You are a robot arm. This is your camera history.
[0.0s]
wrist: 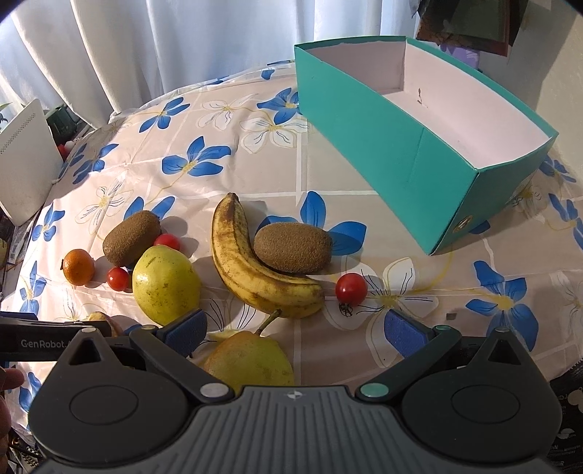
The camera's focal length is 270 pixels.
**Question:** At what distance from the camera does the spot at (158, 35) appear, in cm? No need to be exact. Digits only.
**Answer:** 37

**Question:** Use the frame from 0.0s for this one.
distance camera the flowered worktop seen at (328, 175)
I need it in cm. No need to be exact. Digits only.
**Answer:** 30

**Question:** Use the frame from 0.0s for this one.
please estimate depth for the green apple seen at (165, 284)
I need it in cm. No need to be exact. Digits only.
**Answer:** 19

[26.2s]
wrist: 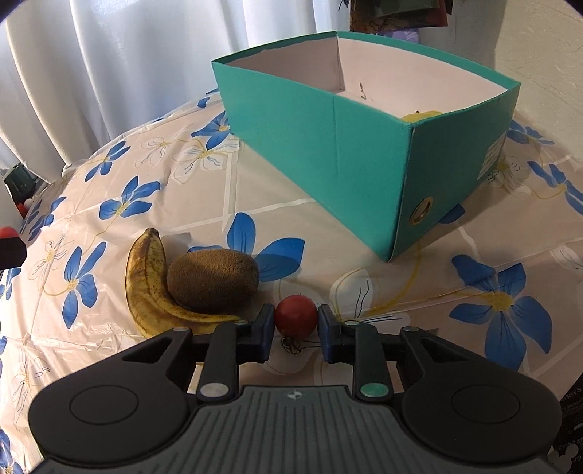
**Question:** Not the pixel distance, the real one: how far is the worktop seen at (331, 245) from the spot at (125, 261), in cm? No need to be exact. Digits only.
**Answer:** 20

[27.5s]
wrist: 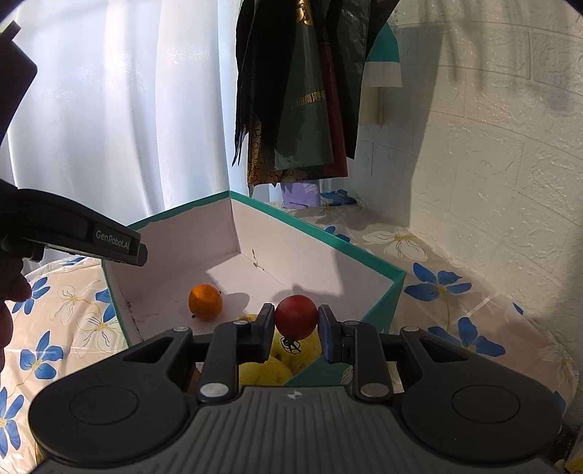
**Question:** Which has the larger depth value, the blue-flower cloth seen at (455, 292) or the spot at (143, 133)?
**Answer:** spot at (143, 133)

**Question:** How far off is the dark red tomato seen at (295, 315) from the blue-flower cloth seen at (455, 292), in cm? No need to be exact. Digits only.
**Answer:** 31

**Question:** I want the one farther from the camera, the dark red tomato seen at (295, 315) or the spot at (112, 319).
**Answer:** spot at (112, 319)

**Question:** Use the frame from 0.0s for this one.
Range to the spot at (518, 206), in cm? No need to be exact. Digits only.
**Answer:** 25

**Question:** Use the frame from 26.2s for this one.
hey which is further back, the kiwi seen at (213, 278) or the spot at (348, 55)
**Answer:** spot at (348, 55)

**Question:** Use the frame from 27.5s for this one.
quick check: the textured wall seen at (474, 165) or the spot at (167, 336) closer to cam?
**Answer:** spot at (167, 336)

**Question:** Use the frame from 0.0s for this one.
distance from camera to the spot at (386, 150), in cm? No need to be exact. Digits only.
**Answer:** 22

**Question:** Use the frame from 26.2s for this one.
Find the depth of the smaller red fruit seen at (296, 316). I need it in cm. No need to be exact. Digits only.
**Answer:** 13

